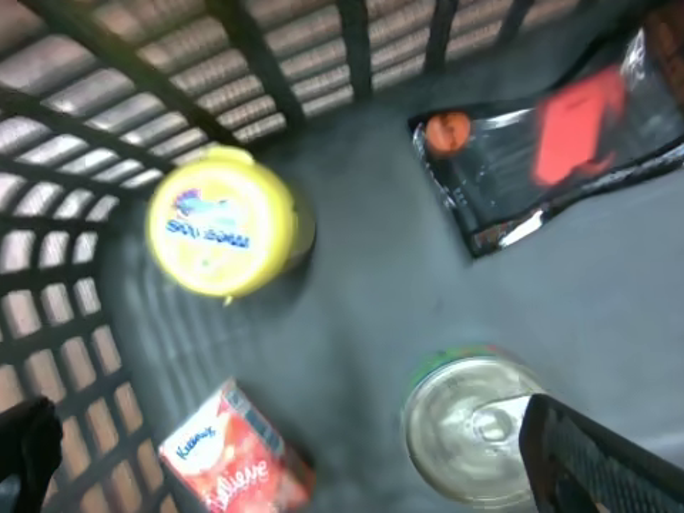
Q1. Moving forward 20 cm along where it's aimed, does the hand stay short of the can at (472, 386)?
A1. no

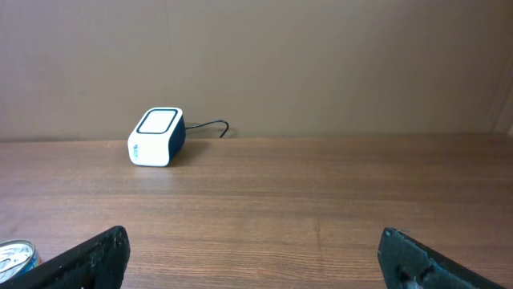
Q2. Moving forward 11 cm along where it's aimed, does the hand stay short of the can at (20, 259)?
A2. yes

